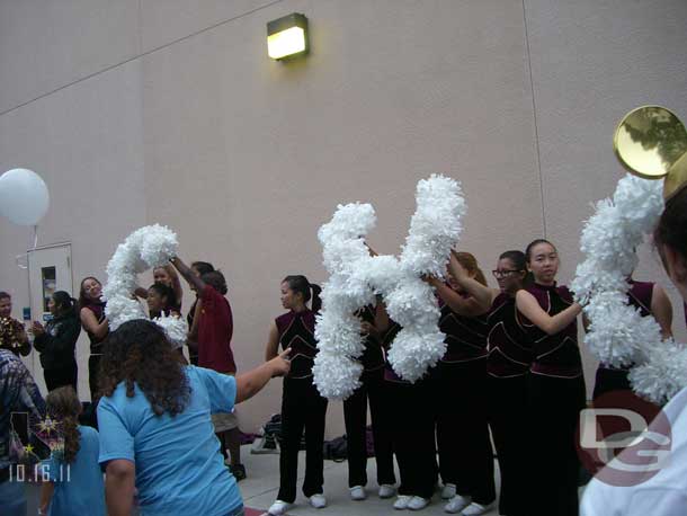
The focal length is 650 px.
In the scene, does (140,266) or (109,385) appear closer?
(109,385)

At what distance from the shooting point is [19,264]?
33.4 ft

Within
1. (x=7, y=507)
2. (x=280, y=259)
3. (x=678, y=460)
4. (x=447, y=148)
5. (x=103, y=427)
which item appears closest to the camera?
(x=678, y=460)

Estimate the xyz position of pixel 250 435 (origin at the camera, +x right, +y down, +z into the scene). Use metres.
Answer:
(-0.99, 1.89, 6.95)

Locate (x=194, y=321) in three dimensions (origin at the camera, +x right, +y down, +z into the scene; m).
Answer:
(-1.27, 0.54, 5.58)

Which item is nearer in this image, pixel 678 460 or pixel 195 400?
pixel 678 460

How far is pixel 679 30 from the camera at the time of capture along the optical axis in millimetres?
4586

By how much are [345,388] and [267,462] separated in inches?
92.7

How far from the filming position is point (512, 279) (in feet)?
13.0

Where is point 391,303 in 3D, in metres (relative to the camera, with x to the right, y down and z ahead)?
(0.27, 0.26, 3.71)

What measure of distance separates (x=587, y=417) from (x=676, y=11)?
9.84ft

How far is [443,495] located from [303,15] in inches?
188

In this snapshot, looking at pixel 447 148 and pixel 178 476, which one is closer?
pixel 178 476

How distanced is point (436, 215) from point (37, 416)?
2240 millimetres

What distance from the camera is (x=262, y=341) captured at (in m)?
6.94

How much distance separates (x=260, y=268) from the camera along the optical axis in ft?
22.9

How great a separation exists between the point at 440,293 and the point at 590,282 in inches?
39.5

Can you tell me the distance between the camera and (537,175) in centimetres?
514

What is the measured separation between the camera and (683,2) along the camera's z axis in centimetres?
457

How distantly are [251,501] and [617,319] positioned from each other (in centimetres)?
299

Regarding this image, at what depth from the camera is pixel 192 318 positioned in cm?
605

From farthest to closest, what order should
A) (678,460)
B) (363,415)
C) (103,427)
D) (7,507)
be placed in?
(363,415) > (7,507) > (103,427) > (678,460)

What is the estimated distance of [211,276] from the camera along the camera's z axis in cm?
552
